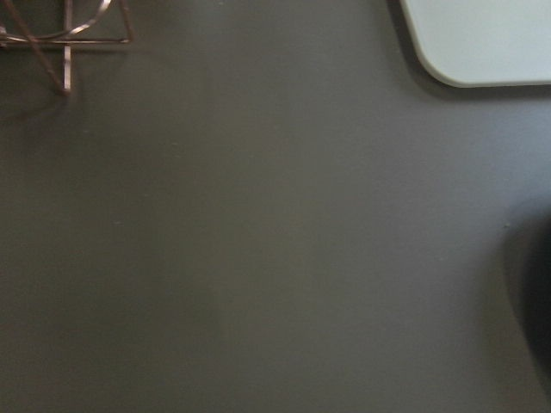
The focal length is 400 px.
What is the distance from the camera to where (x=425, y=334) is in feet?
0.88

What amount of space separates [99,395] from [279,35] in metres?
0.28

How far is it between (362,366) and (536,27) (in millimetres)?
351

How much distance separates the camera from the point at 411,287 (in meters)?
0.28

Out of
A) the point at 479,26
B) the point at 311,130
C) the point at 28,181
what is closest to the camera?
the point at 28,181

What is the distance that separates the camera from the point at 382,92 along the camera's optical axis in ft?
1.05

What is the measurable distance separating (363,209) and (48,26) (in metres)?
0.26

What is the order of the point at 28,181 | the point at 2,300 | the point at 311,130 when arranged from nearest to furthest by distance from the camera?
the point at 2,300
the point at 28,181
the point at 311,130

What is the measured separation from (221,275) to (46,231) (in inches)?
4.39

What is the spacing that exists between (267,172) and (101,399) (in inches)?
6.82

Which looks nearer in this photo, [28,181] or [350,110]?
[28,181]

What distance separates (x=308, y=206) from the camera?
282mm

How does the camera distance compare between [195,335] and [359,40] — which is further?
[359,40]

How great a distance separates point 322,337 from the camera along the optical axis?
0.26m

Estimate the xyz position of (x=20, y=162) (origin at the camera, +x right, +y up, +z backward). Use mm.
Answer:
(-164, 30, -257)

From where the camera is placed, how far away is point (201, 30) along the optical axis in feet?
1.01

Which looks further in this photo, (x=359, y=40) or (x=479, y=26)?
(x=479, y=26)

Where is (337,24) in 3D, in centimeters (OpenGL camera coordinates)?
(5.1, 15.3, -33.3)

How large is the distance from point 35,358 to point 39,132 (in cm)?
14.3

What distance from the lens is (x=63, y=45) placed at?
28.4 centimetres

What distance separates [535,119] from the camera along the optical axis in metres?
0.34

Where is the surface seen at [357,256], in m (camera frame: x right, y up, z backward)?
(0.056, -0.033, -0.277)

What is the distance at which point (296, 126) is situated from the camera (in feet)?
0.98
